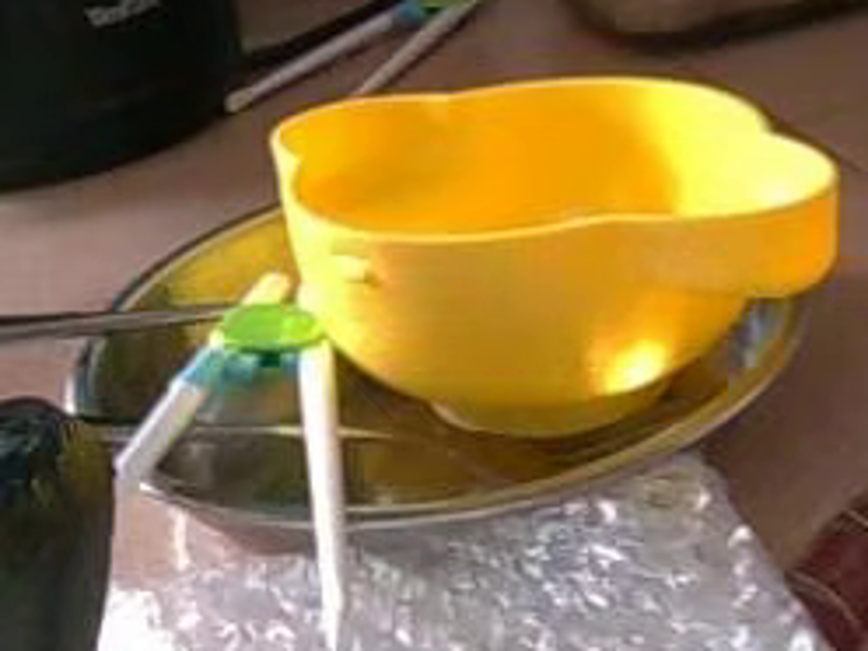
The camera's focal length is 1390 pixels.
What gripper opening do I need for the bowl?
Answer: 109 mm
